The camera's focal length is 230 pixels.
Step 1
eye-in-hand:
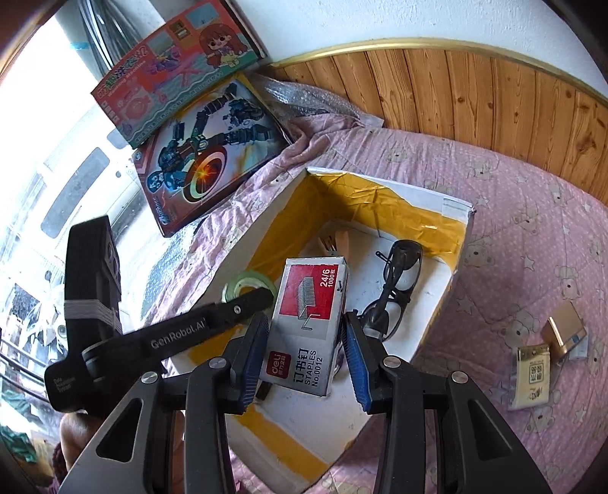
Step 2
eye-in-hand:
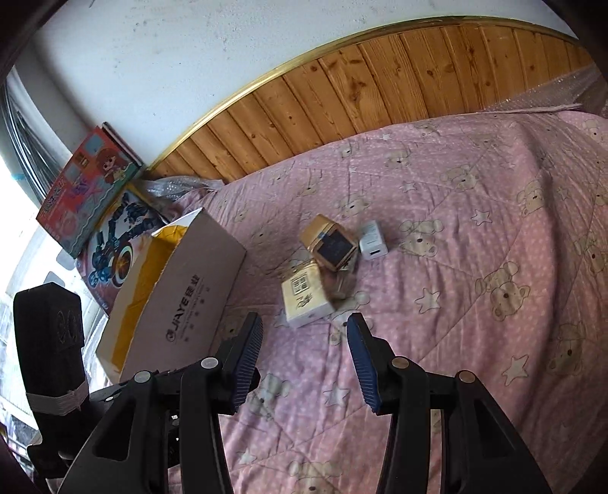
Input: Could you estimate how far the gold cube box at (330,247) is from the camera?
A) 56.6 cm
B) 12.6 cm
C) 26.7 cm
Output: C
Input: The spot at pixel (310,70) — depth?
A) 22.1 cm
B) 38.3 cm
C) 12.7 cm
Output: B
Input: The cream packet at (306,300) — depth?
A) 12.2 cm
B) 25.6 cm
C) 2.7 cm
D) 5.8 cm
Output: B
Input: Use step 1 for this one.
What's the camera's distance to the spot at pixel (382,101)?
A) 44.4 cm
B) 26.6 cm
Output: A
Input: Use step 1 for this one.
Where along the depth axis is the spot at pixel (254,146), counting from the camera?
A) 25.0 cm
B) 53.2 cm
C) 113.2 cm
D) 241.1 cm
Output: B
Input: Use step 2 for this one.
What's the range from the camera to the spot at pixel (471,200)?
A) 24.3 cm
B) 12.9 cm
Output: A
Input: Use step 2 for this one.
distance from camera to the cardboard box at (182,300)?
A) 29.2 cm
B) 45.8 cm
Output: A
